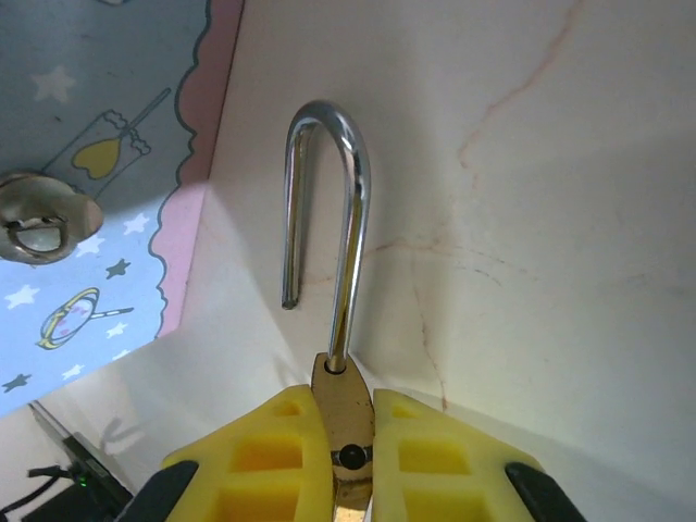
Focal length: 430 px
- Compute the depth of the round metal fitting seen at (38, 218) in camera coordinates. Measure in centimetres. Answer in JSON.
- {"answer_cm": 7.5}
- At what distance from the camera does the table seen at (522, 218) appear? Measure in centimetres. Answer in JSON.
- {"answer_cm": 6.4}
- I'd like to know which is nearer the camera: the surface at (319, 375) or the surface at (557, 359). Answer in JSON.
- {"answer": "surface at (557, 359)"}
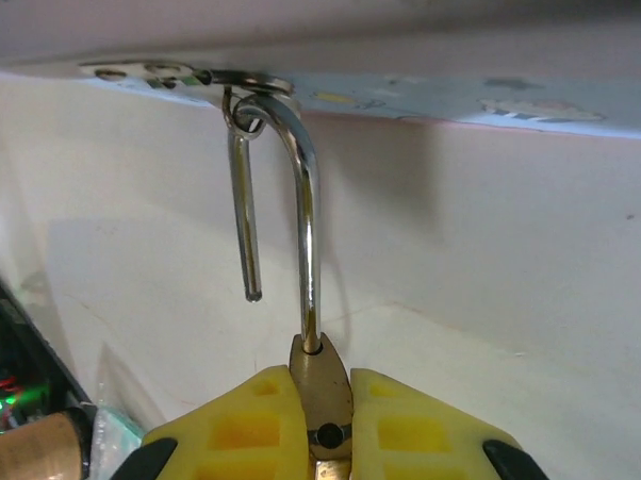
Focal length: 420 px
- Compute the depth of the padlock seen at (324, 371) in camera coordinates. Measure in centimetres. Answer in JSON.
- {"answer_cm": 8.3}
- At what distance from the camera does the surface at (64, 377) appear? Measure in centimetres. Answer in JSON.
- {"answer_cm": 27.4}
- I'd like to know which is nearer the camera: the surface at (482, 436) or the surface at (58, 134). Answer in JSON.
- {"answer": "surface at (482, 436)"}
